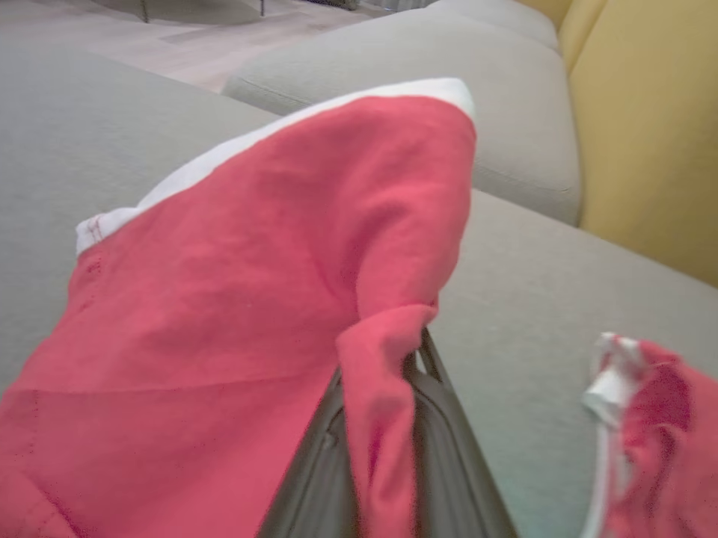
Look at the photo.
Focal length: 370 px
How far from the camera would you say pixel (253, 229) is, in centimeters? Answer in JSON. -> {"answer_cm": 10.6}
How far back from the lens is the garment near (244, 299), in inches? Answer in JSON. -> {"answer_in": 4.1}
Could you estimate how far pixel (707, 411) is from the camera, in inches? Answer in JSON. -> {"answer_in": 4.8}
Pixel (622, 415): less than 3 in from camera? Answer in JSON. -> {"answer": false}
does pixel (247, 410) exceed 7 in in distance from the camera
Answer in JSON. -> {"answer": false}
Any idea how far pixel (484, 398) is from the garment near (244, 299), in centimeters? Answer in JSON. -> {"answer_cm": 12.1}
